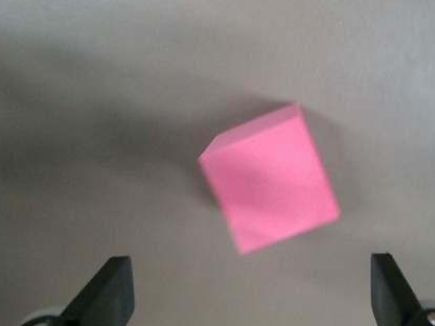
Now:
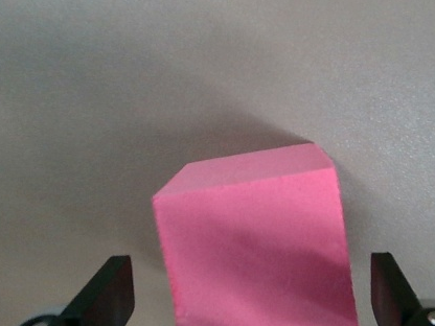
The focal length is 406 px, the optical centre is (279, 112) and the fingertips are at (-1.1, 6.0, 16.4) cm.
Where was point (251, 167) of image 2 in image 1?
[254, 128]
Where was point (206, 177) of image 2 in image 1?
[228, 140]
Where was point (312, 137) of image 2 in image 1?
[293, 98]
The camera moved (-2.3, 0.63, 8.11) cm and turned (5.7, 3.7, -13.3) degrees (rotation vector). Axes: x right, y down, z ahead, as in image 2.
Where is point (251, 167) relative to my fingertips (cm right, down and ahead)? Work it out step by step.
Same point in image 1: (254, 128)
Lens distortion: small
Corrected for the turn = (254, 128) rotated by (-5.7, -3.7, 13.3) degrees = (220, 159)
Disparity in x = 220 - 251 = -31 px
Pixels from centre = 220 - 279 = -59 px
Depth = (focal length * move right - pixels from centre * move ahead) / disparity = (406 * (-2.3) - (-59) * 8.11) / (-31) = (-933.8 - (-478.49)) / (-31) = -455.31 / (-31) = 14.7 cm
Right of the camera = (x - centre x) * depth / focal length = (251 - 279) * 14.7 / 406 = -1.0 cm
Down from the camera = (y - centre y) * depth / focal length = (167 - 112) * 14.7 / 406 = 2.0 cm
From the fingertips = (right, down, depth) - fingertips = (-1.0, 2.0, 14.7) - (-1.1, 6.0, 16.4) = (0.1, -4.0, -1.7) cm
Between the fingers? no
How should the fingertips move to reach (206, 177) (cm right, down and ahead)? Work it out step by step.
Same point in image 1: (228, 140)
Lens distortion: small
Corrected for the turn = (228, 140) rotated by (-5.7, -3.7, 13.3) degrees = (191, 165)
Disparity in x = 191 - 206 = -15 px
Pixels from centre = 191 - 279 = -88 px
Depth = (focal length * move right - pixels from centre * move ahead) / disparity = (406 * (-2.3) - (-88) * 8.11) / (-15) = (-933.8 - (-713.68)) / (-15) = -220.12 / (-15) = 14.7 cm
Right of the camera = (x - centre x) * depth / focal length = (206 - 279) * 14.7 / 406 = -2.6 cm
Down from the camera = (y - centre y) * depth / focal length = (177 - 112) * 14.7 / 406 = 2.4 cm
From the fingertips = (right, down, depth) - fingertips = (-2.6, 2.4, 14.7) - (-1.1, 6.0, 16.4) = (-1.5, -3.6, -1.7) cm
Between the fingers? no
